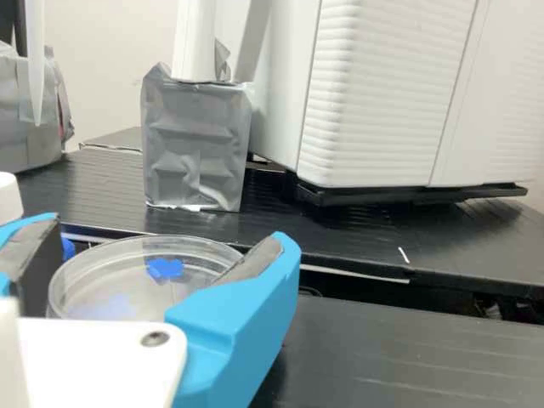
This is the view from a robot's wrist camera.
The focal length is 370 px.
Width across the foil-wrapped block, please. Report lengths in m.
0.093 m
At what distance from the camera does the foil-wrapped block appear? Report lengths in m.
0.327 m
